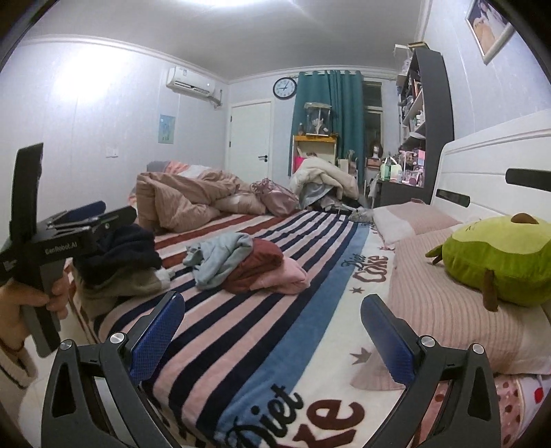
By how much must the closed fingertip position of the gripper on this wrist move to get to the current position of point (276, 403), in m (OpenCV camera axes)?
(0.006, 0.192, 0.092)

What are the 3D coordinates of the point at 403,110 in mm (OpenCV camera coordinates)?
(1621, -1521, 1887)

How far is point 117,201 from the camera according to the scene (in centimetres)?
199.9

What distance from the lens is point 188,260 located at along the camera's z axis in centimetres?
58.4

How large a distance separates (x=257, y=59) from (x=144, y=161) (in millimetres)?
2262

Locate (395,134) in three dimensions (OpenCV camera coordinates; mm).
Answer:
(1798, -1444, 2450)

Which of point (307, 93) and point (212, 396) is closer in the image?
point (212, 396)

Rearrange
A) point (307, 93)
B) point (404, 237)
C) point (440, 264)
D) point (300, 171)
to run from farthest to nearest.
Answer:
point (307, 93) > point (300, 171) > point (404, 237) > point (440, 264)

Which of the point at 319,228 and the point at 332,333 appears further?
the point at 319,228

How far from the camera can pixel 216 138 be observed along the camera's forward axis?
339.5 cm

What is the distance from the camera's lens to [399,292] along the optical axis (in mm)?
410

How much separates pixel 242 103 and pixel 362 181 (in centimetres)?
246.7

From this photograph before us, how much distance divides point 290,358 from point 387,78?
11.966 ft

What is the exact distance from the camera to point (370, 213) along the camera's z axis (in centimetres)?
124.8

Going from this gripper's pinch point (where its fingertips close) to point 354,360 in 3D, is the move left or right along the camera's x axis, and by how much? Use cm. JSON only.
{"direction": "right", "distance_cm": 14.1}

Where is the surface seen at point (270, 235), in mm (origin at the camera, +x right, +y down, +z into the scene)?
(-3, 3, 973)

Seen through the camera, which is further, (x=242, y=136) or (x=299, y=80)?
(x=242, y=136)

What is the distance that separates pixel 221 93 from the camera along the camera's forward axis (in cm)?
317.8

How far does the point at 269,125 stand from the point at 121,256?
3.386 metres

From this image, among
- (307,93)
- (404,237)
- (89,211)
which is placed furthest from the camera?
(307,93)

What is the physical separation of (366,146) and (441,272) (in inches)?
111.37

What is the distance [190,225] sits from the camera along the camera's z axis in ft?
3.087

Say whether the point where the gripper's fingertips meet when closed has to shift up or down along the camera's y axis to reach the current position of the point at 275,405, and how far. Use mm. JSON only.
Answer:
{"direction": "down", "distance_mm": 193}

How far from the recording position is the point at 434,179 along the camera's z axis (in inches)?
46.19

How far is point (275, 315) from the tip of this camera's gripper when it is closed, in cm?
32.8

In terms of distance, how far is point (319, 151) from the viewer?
2.849 m

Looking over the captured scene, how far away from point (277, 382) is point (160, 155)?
2.963 metres
